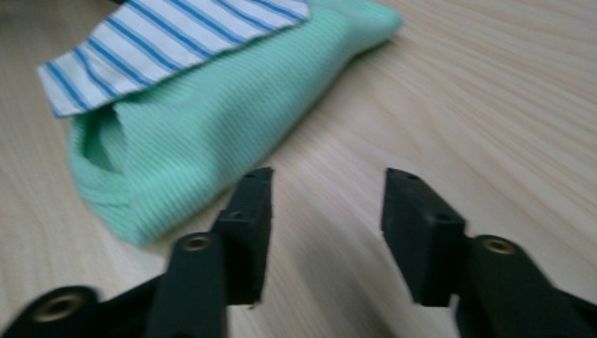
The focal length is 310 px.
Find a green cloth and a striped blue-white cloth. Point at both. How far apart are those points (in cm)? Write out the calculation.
Green cloth: at (165, 147), depth ≈ 12.4 cm
Striped blue-white cloth: at (158, 37), depth ≈ 13.8 cm
Offset in the image plane ≈ 5.2 cm
Depth offset = 13.8 - 12.4 = 1.4 cm
Total distance = √(offset in the image plane² + depth offset²) = √(5.2² + 1.4²) = 5.4 cm
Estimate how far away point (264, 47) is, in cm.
13.7
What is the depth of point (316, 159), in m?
0.142
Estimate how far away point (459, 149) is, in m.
0.137
